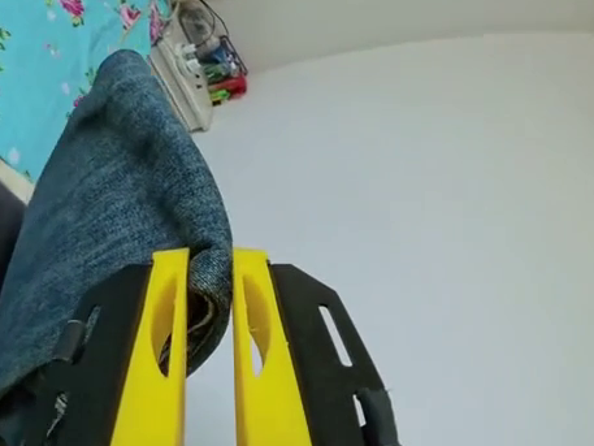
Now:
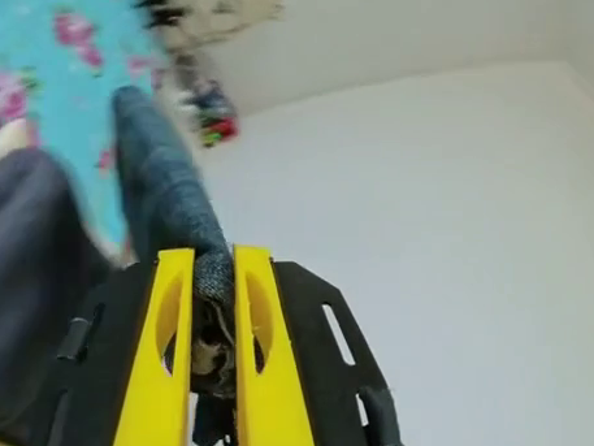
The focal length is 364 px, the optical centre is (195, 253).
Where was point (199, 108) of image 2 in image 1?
[206, 64]
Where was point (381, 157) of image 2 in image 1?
[398, 122]
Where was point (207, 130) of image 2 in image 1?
[214, 87]
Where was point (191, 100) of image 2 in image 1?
[196, 55]
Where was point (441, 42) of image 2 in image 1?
[469, 5]
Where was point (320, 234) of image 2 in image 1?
[325, 199]
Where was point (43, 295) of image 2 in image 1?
out of view
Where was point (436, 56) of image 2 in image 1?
[463, 20]
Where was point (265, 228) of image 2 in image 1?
[268, 190]
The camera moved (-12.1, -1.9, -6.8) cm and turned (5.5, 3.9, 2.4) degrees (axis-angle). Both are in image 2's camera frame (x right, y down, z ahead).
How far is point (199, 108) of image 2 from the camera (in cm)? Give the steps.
Same point in image 1: (206, 64)
Lens distortion: too large to triangulate
Depth ≈ 189.1 cm
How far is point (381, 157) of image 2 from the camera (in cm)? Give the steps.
Same point in image 1: (398, 122)
Lens distortion: too large to triangulate
Depth ≈ 161.9 cm
